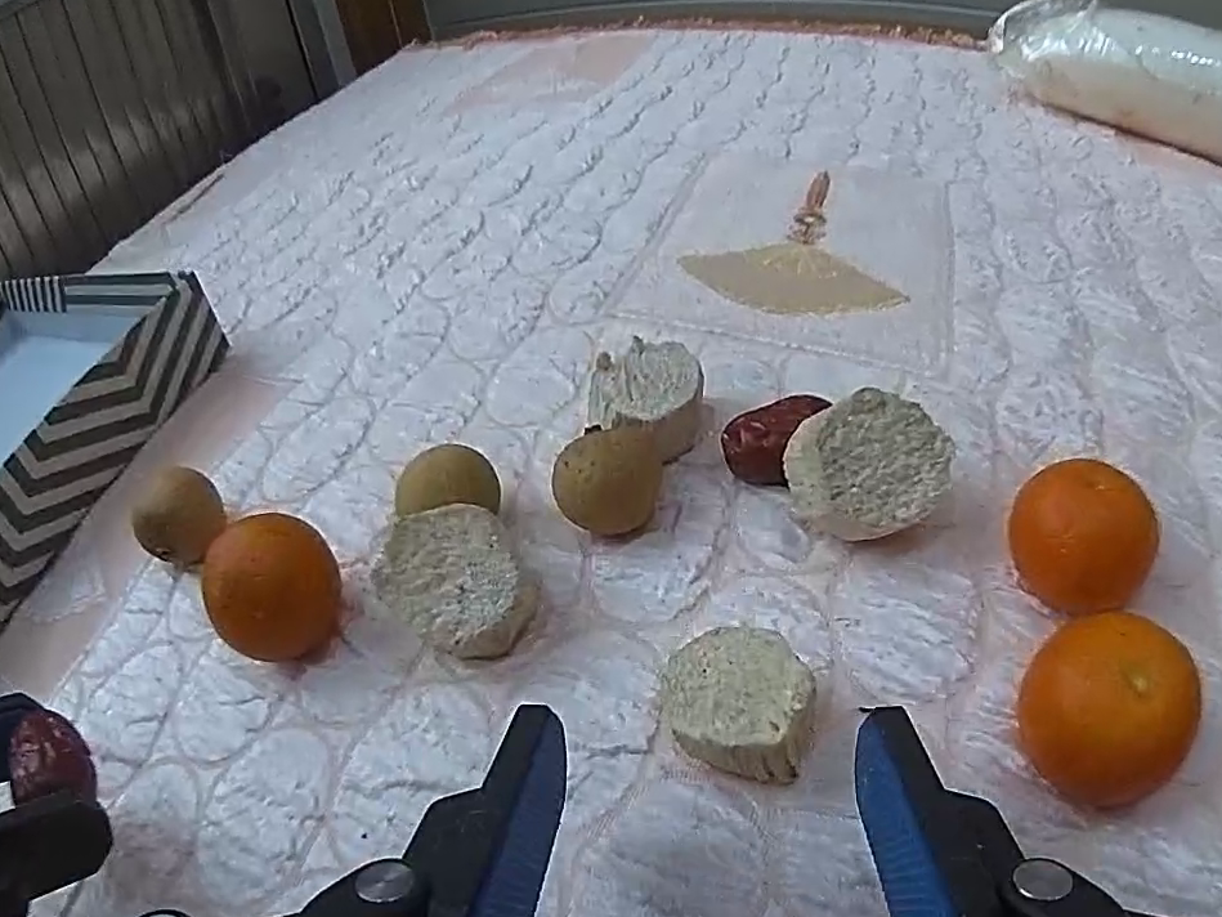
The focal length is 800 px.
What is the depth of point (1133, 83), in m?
0.282
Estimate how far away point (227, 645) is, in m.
0.153
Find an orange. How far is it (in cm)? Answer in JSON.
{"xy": [1109, 697], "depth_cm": 11.3}
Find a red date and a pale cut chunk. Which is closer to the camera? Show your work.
Red date: at (757, 435), depth ≈ 17.7 cm
Pale cut chunk: at (737, 692), depth ≈ 13.3 cm
Depths: 13.3 < 17.7
Closer: pale cut chunk
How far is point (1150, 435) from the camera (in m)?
0.185
